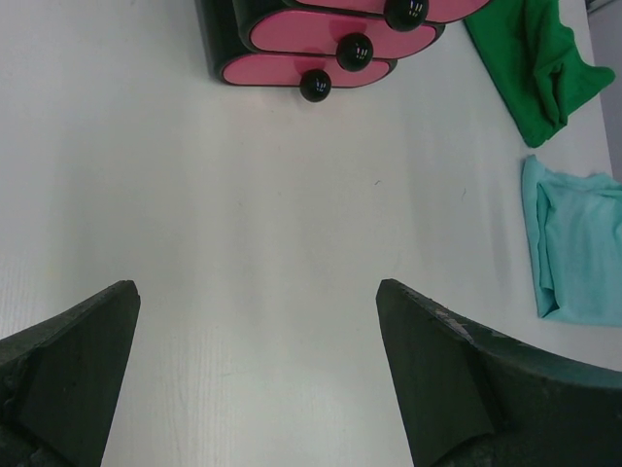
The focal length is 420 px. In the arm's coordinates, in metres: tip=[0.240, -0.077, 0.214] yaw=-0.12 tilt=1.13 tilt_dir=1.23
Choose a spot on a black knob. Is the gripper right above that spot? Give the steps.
Black knob: at (354, 51)
Going straight down, the gripper lands at: (151, 306)
Error right in the image ≈ 0.130 m
Error up in the image ≈ 0.196 m
Image right, in the arm's axes = (cos(yaw), sin(yaw)) = (cos(-0.12), sin(-0.12)) = (0.993, -0.120)
Image up, in the arm's axes = (-sin(yaw), cos(yaw)) = (0.120, 0.993)
Move = error right × image right + error up × image up = 0.130 × (0.993, -0.120) + 0.196 × (0.120, 0.993) = (0.153, 0.179) m
New position = tip + move = (0.240, -0.077) + (0.153, 0.179) = (0.393, 0.102) m
Length of the move = √(0.153² + 0.179²) = 0.235 m
Lined up (within 0.02 m)? 0.235 ≥ 0.02, so no
